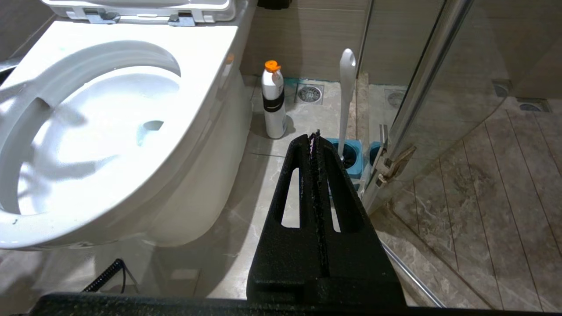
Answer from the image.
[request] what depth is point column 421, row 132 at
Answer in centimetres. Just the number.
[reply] 39.6
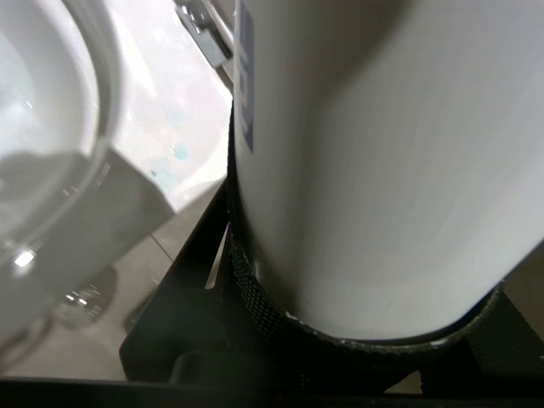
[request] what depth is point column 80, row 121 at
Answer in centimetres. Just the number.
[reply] 33.9
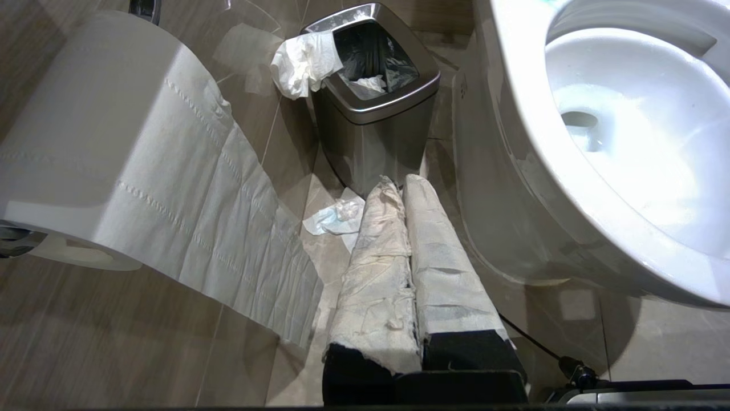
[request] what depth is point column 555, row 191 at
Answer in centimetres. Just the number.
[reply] 37.4
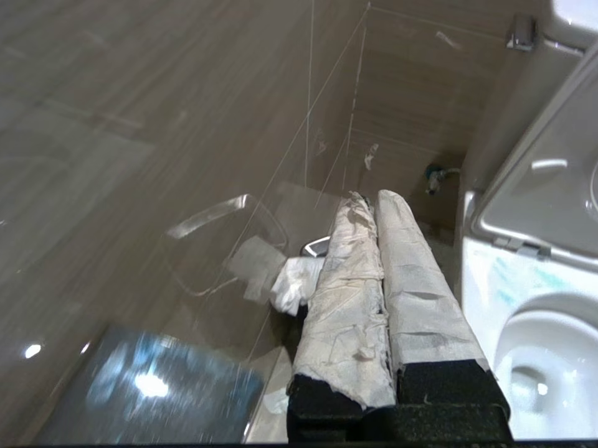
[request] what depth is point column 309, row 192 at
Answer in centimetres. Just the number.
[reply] 79.7
